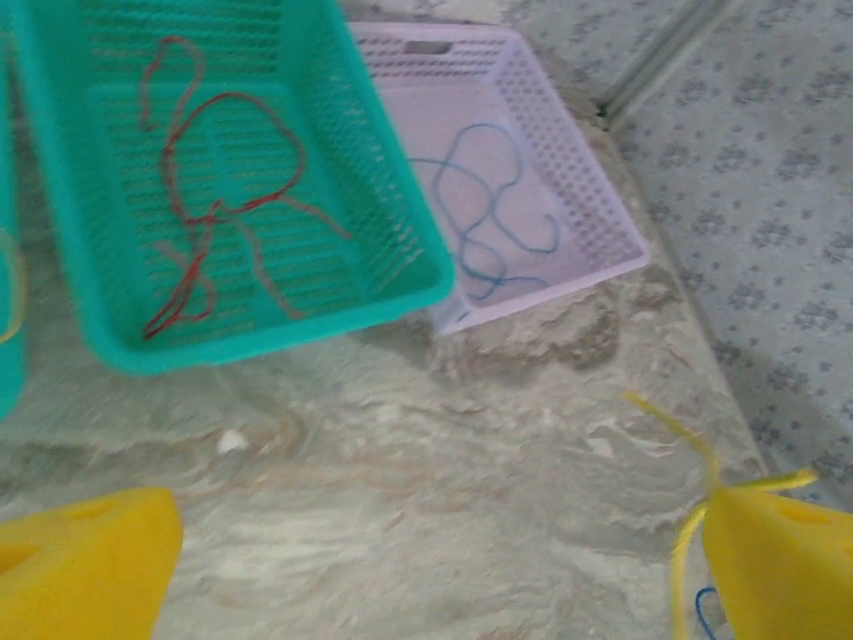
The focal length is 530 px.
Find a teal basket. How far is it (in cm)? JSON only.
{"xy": [285, 52], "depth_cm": 53.3}
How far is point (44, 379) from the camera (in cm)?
37.5
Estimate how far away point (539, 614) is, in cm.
45.1
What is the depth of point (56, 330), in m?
0.391
